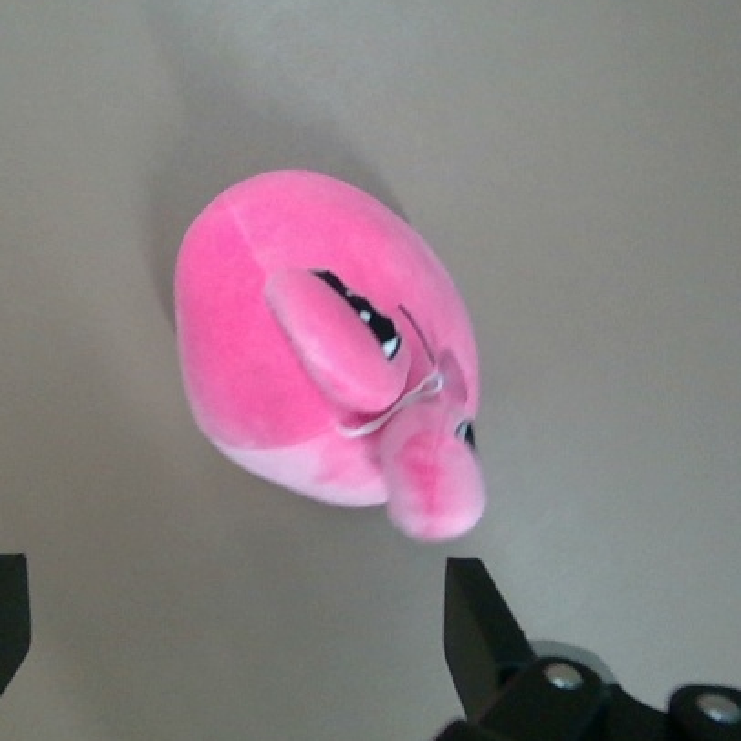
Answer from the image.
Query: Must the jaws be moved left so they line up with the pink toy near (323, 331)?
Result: No.
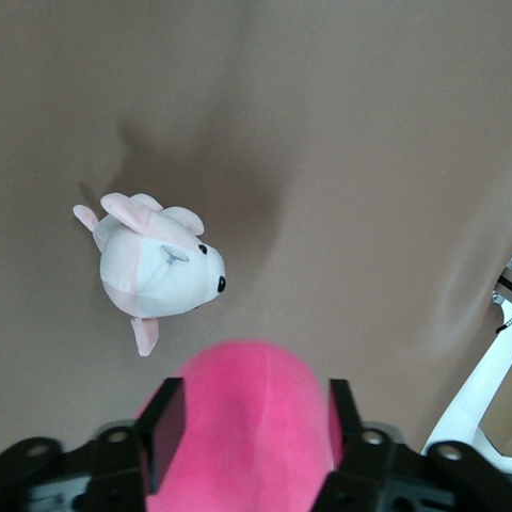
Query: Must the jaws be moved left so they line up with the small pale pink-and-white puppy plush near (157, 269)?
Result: Yes.
